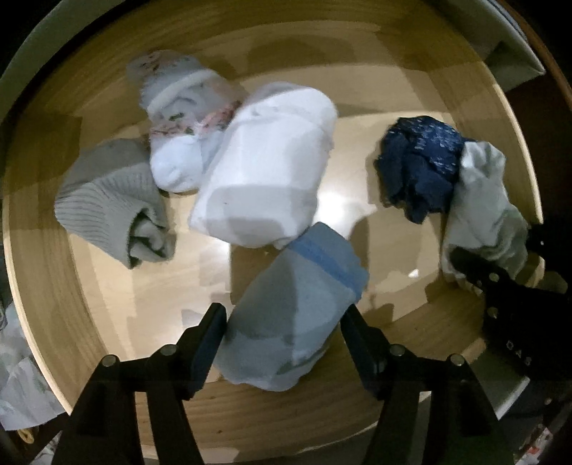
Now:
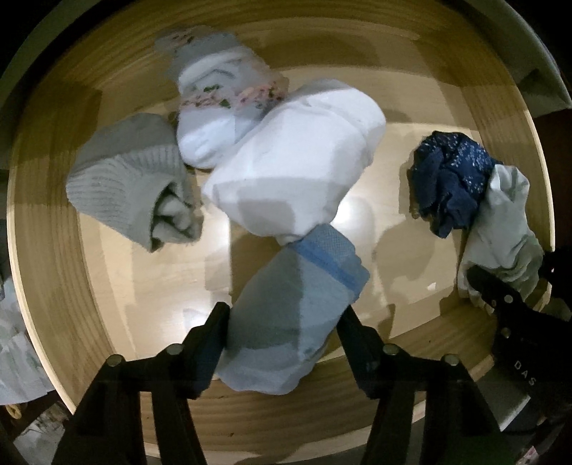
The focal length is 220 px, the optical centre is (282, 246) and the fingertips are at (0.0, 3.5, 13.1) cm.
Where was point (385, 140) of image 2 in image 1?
[350, 134]
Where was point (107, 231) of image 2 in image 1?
[95, 249]
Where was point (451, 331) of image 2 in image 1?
[438, 316]
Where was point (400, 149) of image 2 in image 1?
[365, 141]
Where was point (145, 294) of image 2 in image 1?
[134, 306]
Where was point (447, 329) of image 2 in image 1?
[434, 314]
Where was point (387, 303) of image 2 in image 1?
[369, 294]
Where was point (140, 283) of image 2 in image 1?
[129, 295]
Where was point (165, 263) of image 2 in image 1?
[150, 277]
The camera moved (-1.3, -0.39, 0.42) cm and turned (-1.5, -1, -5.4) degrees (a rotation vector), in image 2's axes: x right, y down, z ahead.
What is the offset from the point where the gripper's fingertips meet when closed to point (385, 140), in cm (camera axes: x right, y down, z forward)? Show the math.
In image 1: (350, 134)
Lens distortion: too large to triangulate
Estimated depth ≈ 11.9 cm
Right of the camera ≈ 6.6 cm
Down from the camera ≈ -6.9 cm
From the fingertips = (right, down, depth) − fingertips = (6.6, -6.9, 11.9) − (0.0, 3.5, 13.1) = (6.6, -10.4, -1.2) cm
Would the fingertips close on that exact spot? no
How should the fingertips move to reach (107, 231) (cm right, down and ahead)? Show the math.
In image 1: (95, 249)
Lens distortion: too large to triangulate
Estimated depth ≈ 11.5 cm
Right of the camera ≈ -12.0 cm
Down from the camera ≈ -1.0 cm
From the fingertips = (right, down, depth) − fingertips = (-12.0, -1.0, 11.5) − (0.0, 3.5, 13.1) = (-12.0, -4.5, -1.6) cm
Would the fingertips close on that exact spot? no
